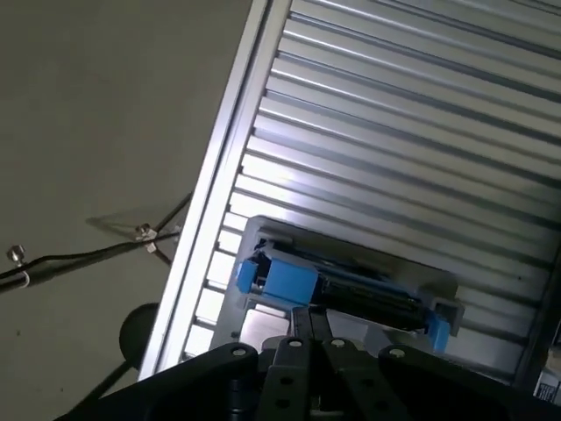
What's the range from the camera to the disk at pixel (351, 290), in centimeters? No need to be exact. Approximately 20 cm.
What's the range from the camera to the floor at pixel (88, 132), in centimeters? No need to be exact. Approximately 118 cm.
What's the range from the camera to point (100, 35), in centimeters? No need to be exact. Approximately 118 cm.
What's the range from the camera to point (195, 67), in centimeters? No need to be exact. Approximately 115 cm.
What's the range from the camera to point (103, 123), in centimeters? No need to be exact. Approximately 117 cm.
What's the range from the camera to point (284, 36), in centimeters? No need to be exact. Approximately 35 cm.
